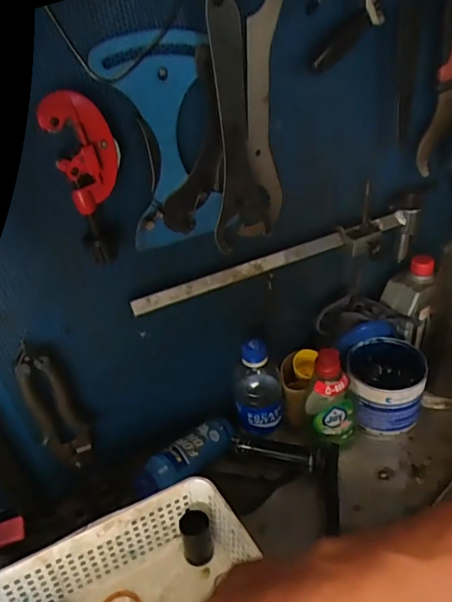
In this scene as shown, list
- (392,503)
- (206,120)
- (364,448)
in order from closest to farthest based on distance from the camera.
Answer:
(206,120) < (392,503) < (364,448)

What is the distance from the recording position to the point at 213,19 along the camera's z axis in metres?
0.41

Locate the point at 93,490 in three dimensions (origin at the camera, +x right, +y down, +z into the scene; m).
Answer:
(-0.164, 0.233, 0.592)

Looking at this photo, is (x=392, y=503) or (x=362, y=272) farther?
(x=362, y=272)

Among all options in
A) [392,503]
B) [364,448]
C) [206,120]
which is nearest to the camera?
[206,120]

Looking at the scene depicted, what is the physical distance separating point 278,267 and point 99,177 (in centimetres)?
23.5

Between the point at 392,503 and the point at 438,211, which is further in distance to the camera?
the point at 438,211

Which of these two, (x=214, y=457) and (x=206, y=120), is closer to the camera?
(x=206, y=120)

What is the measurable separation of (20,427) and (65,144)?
0.32m

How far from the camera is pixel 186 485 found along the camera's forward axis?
521 mm

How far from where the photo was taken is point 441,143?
631mm

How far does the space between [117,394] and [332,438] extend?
0.28 meters

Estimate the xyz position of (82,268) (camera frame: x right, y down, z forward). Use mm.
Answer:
(-143, -33, 479)

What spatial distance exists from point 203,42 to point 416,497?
21.50 inches

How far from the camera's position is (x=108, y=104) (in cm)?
41.7

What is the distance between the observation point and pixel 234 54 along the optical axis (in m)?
0.44

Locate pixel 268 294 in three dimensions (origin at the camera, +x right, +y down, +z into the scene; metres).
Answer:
(0.053, -0.008, 0.595)

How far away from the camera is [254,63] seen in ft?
1.57

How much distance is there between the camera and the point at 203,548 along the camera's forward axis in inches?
20.45

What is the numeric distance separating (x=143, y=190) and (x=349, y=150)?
0.30 m

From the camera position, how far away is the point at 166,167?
0.47m

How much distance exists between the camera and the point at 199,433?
61.6 cm

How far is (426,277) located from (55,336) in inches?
19.11
